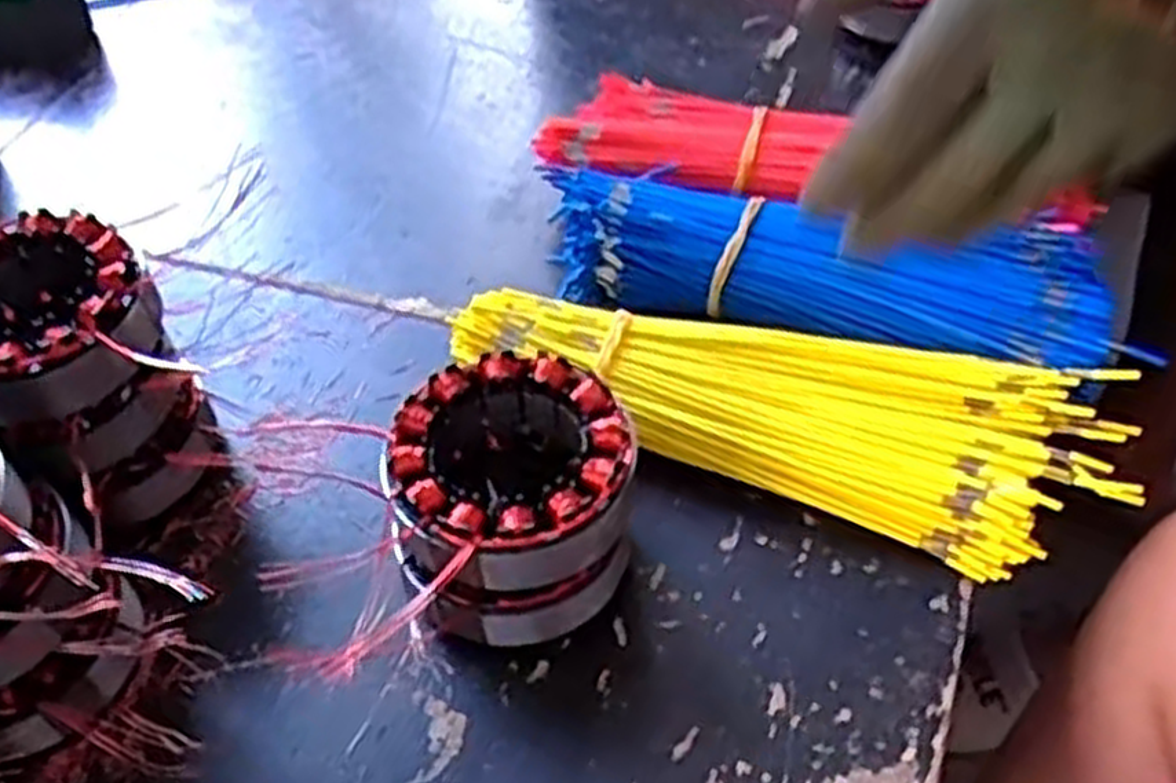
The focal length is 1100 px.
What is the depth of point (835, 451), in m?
0.432
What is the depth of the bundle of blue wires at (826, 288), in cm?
50.3
